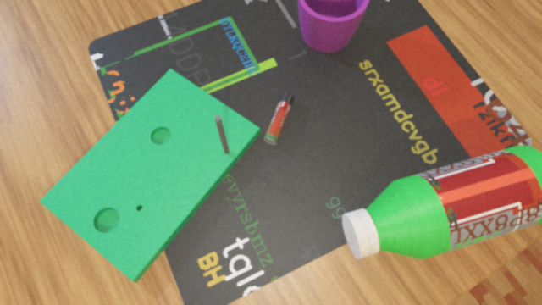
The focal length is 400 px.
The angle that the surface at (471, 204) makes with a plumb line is 77°.
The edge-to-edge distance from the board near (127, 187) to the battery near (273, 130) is 0.005 meters.
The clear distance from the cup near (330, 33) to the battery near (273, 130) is 0.052 meters.
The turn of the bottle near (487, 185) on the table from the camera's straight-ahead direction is 74°.
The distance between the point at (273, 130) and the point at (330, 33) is 0.091 meters.
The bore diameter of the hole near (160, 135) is 0.016 meters.
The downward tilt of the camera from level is 67°.
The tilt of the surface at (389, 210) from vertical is 56°.
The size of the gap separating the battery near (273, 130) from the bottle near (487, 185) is 0.078 meters.
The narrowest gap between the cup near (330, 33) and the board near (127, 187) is 0.090 meters.
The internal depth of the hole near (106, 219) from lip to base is 0.006 meters.
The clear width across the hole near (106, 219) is 0.019 meters.
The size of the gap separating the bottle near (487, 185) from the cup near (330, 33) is 0.127 meters.
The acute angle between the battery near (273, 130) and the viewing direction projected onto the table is 21°.
